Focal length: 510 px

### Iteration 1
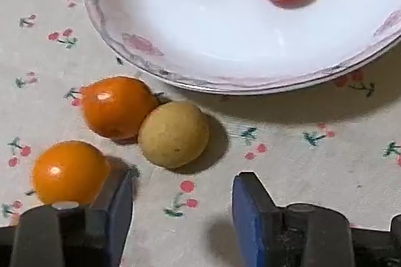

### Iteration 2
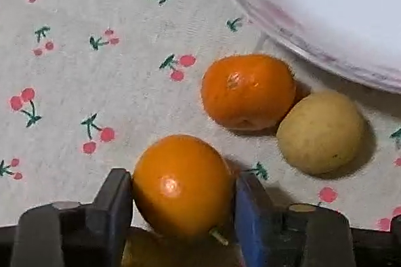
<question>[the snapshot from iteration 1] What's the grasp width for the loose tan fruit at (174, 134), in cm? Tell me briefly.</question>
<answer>Looks like 2.9 cm.</answer>
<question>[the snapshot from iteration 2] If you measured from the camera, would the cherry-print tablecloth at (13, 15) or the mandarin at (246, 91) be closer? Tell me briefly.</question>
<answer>The mandarin.</answer>
